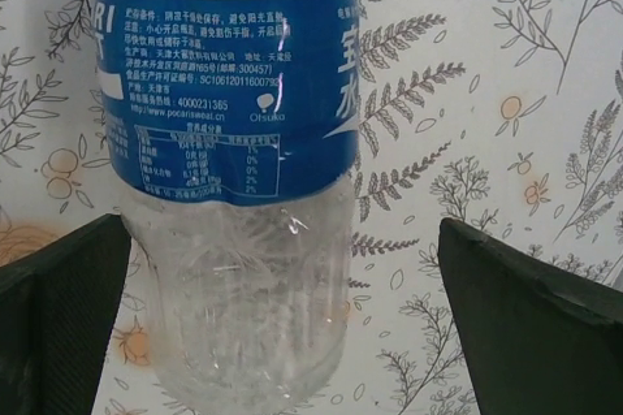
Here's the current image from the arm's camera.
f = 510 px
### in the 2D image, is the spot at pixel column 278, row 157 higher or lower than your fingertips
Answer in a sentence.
In the 2D image, the spot at pixel column 278, row 157 appears higher than the fingertips.

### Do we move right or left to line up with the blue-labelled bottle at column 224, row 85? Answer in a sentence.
To reach the blue-labelled bottle at column 224, row 85, the hand has to go left.

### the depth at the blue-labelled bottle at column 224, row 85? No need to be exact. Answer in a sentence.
From the look of it, the blue-labelled bottle at column 224, row 85 is 4 inches from the camera.

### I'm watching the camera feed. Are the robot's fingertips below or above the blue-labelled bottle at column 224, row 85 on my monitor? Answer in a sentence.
The robot's fingertips appear below the blue-labelled bottle at column 224, row 85 in the picture.

